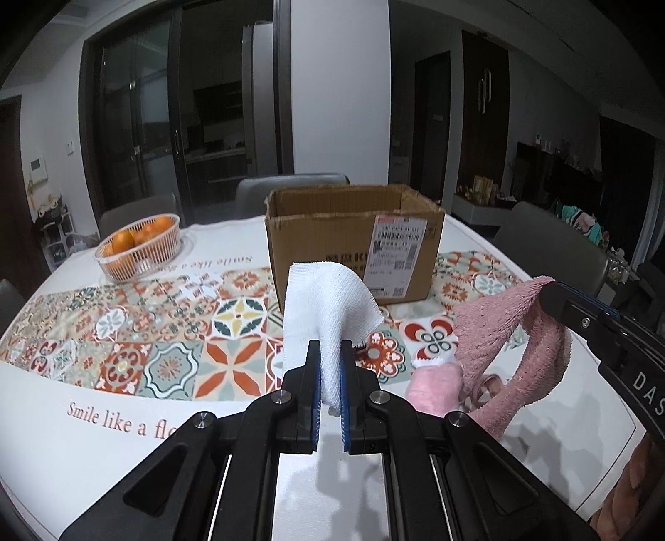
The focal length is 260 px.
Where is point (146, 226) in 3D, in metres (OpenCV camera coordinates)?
(-0.504, -0.156, 0.563)

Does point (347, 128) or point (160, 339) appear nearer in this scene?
point (160, 339)

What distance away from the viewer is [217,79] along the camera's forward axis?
2.308m

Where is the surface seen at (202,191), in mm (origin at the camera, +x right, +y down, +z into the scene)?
(-1725, -1245, 3005)

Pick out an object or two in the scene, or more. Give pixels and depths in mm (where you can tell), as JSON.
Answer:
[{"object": "white cloth", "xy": [328, 300], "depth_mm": 134}, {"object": "pink fuzzy cloth", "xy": [491, 329]}, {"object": "cardboard box", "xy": [353, 241], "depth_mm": 310}, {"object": "patterned tablecloth", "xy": [166, 333], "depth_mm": 332}]

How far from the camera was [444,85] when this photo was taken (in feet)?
6.636

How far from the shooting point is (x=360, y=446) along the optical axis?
65 mm

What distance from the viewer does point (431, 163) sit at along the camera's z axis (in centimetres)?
283.8

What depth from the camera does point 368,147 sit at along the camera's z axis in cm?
136.6

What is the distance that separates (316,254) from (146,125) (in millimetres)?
3493

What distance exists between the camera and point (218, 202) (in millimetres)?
3121

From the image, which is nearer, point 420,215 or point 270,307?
point 420,215

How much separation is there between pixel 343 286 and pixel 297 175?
707 millimetres

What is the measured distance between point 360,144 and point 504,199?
1.810 metres

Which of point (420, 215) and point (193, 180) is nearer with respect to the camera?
point (420, 215)

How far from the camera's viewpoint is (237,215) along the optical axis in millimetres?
740

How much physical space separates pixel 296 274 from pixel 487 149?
2.944 meters

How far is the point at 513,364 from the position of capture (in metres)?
0.271
